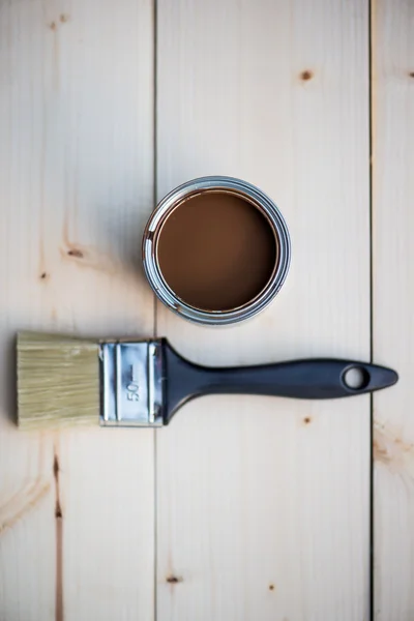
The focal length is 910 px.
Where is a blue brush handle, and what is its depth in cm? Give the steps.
Pixel: (268, 379)
Opposite edges: (167, 381), (396, 377)
Apparent size = √((396 - 167)² + (381 - 377)²) = 229 px
Physical size ≈ 14.0 cm
Depth = focal length · physical size / apparent size = 910 · 14.0 / 229 = 55.6 cm
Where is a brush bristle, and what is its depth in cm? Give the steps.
Pixel: (57, 381)
Opposite edges: (51, 334), (62, 425)
Apparent size = √((62 - 51)² + (425 - 334)²) = 92 px
Physical size ≈ 5.6 cm
Depth = focal length · physical size / apparent size = 910 · 5.6 / 92 = 55.4 cm
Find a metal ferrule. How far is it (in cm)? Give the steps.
Pixel: (131, 384)
Opposite edges: (130, 425), (131, 343)
Apparent size = √((131 - 130)² + (425 - 343)²) = 82 px
Physical size ≈ 5.0 cm
Depth = focal length · physical size / apparent size = 910 · 5.0 / 82 = 55.5 cm
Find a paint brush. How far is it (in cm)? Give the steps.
Pixel: (156, 382)
Opposite edges: (20, 382), (395, 379)
Apparent size = √((395 - 20)² + (382 - 379)²) = 375 px
Physical size ≈ 22.9 cm
Depth = focal length · physical size / apparent size = 910 · 22.9 / 375 = 55.6 cm
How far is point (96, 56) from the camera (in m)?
0.583
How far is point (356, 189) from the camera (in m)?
0.576
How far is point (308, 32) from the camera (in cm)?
57.9
